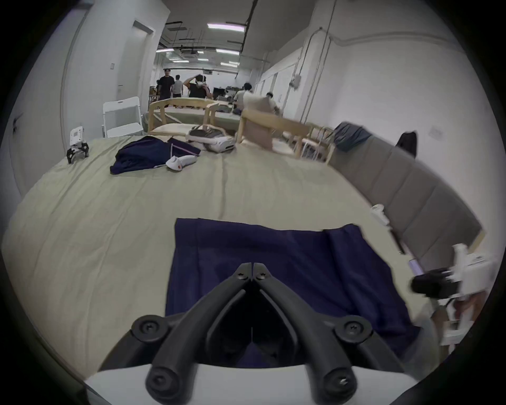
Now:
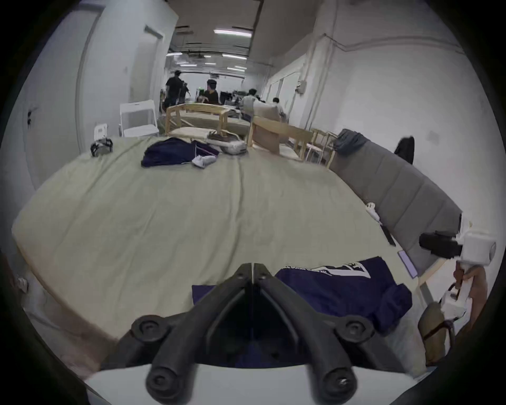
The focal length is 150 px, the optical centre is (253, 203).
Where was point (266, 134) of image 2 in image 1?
[257, 128]
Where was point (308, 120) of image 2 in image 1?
[303, 113]
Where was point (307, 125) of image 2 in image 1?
[302, 119]
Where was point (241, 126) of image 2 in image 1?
[231, 121]
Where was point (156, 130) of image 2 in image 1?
[140, 129]
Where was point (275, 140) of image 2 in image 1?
[267, 135]
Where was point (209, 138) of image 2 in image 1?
[191, 134]
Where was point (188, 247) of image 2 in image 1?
[148, 285]
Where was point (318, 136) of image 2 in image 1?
[313, 131]
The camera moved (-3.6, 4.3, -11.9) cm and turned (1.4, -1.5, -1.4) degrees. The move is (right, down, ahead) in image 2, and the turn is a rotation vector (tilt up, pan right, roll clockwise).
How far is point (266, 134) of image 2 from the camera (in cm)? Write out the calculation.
In image 1: (257, 128)
Lens distortion: too large to triangulate
Depth by eye: about 111.5 cm
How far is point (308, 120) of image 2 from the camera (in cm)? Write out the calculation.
In image 1: (303, 113)
Lens distortion: too large to triangulate
Depth by eye: about 330.0 cm
